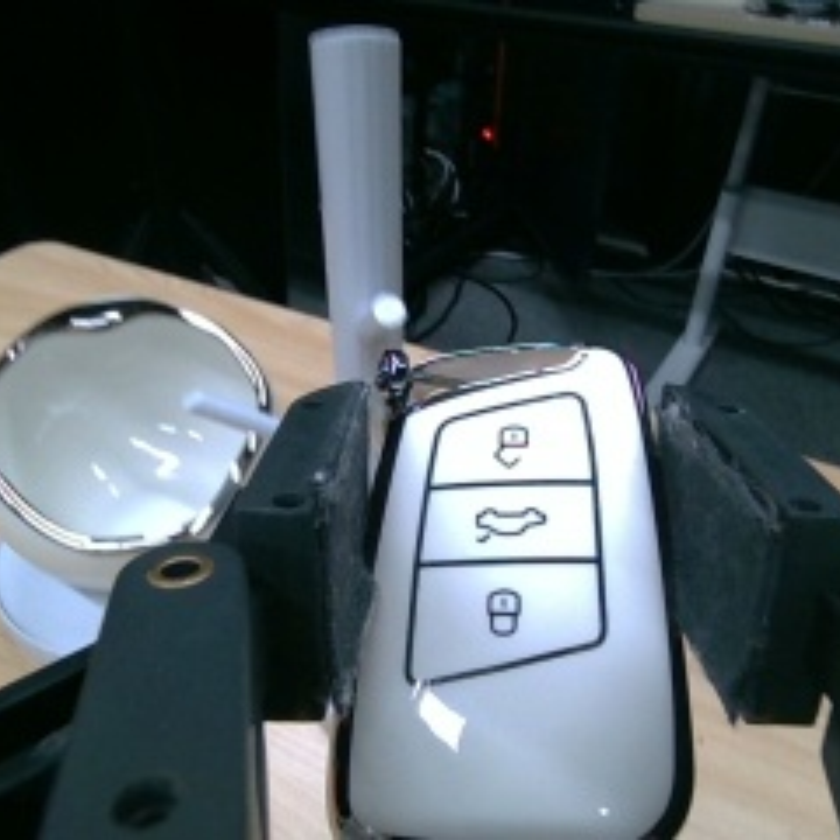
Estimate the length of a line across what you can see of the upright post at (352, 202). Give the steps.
Physical size ~ 2.0 cm
Edges: (318, 203), (399, 202)
Apparent size = sqrt((399 - 318)**2 + (203 - 202)**2) = 81 px
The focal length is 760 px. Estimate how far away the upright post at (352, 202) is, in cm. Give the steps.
Distance from the camera = focal length * physical size / apparent size = 760 * 2.0 / 81 = 18.8 cm
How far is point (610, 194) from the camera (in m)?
2.034
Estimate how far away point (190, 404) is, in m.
0.220
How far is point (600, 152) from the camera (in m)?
1.585
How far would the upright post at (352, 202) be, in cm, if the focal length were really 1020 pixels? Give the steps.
Distance from the camera = focal length * physical size / apparent size = 1020 * 2.0 / 81 = 25.2 cm
